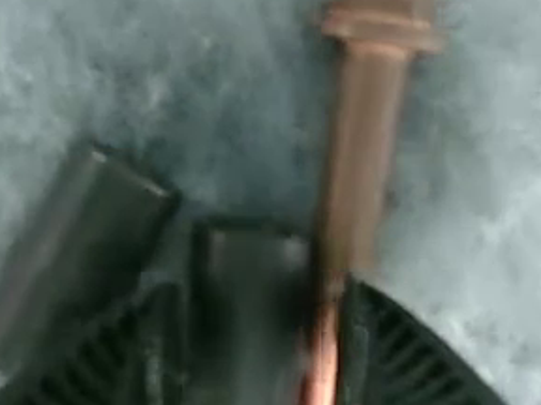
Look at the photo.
The spot at (243,222) closer than 0.06 metres to the lens? (yes/no) No
distance from camera to the spot at (337,94) in metres? A rough figure will do. Reply in plain English. About 0.13 metres from the camera.
Give me the range from the camera to the copper hex-head bolt at (365,132). In metres, please. A rough figure will do. Reply in plain English. 0.13 metres, roughly.
What depth would a depth sensor at the camera report for the short dark cylindrical sleeve at (243,347) in metres? A rough figure will do. Reply in plain English. Around 0.12 metres.
